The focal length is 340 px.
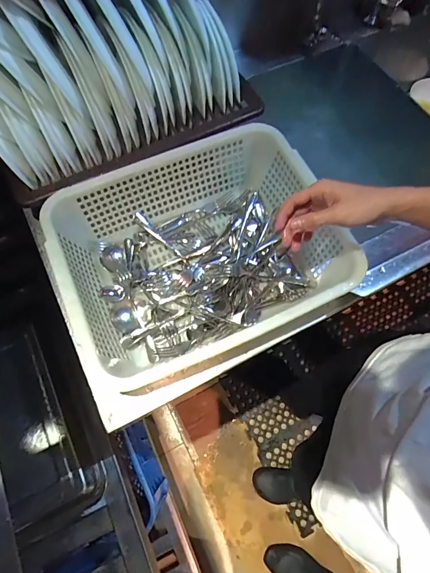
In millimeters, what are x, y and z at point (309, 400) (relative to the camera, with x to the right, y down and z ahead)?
(311, 375, 1122)

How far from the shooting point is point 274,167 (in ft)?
2.072

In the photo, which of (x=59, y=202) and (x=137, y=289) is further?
(x=137, y=289)

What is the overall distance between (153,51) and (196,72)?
0.272 feet

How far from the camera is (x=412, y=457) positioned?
307 mm

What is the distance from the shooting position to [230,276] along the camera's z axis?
23.09 inches

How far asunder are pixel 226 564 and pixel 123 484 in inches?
29.75

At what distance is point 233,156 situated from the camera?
0.638 meters

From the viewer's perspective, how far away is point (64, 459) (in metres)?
0.595

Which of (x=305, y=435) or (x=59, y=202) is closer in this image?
(x=59, y=202)

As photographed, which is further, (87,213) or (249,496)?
(249,496)

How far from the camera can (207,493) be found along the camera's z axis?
1.189 metres

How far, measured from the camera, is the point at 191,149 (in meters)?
0.591

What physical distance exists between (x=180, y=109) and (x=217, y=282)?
0.316 meters

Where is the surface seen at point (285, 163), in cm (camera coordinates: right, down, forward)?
(12.5, -21.7, 59.9)

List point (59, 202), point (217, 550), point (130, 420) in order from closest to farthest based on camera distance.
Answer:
point (130, 420) < point (59, 202) < point (217, 550)

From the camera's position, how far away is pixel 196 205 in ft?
2.242

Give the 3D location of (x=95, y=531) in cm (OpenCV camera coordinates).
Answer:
(-20.8, 42.7, 59.3)

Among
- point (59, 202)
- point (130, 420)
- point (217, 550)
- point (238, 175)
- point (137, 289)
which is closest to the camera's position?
point (130, 420)

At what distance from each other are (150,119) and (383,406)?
0.566 metres

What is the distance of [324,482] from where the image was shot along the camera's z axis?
0.456 meters

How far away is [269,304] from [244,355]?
0.384ft

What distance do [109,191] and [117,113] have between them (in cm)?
12.7
